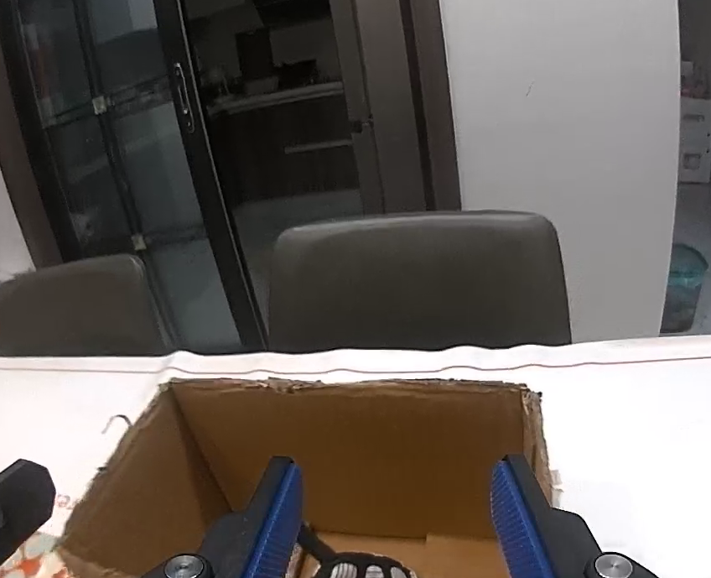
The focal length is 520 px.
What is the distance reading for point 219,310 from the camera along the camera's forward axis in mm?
1834

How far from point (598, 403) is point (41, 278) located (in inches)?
31.69

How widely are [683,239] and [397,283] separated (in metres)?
2.306

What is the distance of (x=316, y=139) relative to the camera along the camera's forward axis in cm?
329.7

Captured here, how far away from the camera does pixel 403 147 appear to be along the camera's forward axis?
57.41 inches

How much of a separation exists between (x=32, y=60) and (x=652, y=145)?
1.981 meters

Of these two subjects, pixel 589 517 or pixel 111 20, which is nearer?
pixel 589 517

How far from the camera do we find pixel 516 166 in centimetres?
124.5

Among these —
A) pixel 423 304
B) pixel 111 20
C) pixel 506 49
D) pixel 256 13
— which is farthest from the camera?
pixel 256 13

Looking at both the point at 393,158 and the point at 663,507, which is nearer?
the point at 663,507

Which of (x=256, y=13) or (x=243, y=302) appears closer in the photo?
(x=243, y=302)

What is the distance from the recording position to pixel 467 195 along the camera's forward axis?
1.313 m

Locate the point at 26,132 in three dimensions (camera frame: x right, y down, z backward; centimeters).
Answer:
(-121.6, -59.5, -156.6)

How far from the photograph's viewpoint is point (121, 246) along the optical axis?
1.750 meters

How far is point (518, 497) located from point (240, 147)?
3578 millimetres

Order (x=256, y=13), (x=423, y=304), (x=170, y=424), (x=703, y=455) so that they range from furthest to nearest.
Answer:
(x=256, y=13) > (x=423, y=304) > (x=703, y=455) > (x=170, y=424)

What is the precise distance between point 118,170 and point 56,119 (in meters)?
0.339

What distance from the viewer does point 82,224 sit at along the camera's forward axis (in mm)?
1763

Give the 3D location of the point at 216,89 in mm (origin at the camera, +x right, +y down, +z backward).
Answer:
(-1019, -1456, -3478)

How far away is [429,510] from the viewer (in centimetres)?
32.2

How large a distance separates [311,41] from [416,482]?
3562 millimetres

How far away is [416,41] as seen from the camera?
1.147 m

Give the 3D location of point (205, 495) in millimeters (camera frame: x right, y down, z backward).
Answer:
(-111, 147, -344)
